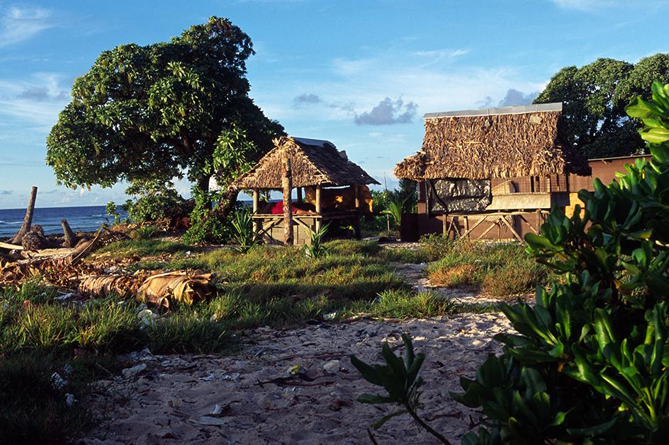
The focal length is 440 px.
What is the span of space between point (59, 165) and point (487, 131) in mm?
14550

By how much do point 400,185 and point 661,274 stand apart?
18.8 meters

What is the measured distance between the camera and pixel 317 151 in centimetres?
1498

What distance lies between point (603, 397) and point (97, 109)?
57.1 ft

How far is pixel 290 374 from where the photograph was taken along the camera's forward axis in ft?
11.5

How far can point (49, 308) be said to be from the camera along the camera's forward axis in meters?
4.32

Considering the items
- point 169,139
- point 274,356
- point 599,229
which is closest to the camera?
point 599,229

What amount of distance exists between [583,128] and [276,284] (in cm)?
2365

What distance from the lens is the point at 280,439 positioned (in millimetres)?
2508

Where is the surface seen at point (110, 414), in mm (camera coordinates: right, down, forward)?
(-1369, 1176, 2699)

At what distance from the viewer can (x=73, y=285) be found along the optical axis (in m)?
7.11

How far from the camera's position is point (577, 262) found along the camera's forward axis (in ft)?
4.75

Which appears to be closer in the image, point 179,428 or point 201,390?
point 179,428

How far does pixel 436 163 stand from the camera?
13742mm

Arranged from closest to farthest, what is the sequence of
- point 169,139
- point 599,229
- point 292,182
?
point 599,229
point 292,182
point 169,139

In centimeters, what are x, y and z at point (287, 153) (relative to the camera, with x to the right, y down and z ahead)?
(-149, -219, 1389)

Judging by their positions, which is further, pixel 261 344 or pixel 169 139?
pixel 169 139

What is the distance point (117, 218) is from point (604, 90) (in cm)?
2598

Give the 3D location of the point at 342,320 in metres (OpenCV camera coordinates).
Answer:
(0.10, 1.16, 5.22)

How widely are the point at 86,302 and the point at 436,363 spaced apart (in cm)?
435

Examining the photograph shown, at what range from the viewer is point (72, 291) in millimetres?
6781

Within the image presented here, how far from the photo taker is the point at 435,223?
14.2 m

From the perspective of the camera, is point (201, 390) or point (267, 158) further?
point (267, 158)
